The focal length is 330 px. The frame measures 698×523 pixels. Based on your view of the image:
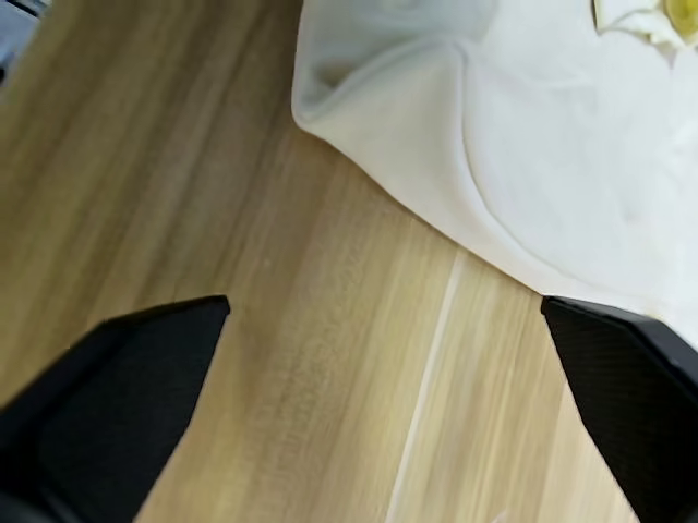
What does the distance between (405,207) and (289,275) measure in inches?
2.45

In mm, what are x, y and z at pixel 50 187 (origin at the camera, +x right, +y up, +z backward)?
(-87, 26, -93)

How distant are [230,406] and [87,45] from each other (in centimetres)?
12.3

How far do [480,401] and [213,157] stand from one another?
0.567 feet

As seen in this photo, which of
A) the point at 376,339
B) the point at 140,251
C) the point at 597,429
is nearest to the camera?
the point at 597,429

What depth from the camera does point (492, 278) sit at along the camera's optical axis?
7.13 inches

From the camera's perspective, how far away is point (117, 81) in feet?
0.33

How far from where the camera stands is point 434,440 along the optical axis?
0.17 meters

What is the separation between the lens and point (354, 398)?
0.480ft

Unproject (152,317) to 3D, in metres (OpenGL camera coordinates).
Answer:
(-0.041, -0.008, -0.067)

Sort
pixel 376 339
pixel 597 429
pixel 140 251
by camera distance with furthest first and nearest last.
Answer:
pixel 376 339 → pixel 140 251 → pixel 597 429

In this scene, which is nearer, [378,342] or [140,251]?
[140,251]

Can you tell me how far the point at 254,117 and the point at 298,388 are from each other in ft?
0.34

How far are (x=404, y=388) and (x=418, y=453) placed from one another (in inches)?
1.37

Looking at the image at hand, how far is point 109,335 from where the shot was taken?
5.9 cm

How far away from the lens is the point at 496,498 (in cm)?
18.7

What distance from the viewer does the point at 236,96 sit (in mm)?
115

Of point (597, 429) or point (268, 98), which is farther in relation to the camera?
point (268, 98)

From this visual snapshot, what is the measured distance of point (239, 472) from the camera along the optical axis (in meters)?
0.12

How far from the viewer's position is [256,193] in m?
0.12

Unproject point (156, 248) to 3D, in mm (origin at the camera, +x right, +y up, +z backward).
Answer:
(-65, 10, -107)

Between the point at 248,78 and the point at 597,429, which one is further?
the point at 248,78

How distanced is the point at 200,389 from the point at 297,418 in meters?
0.06
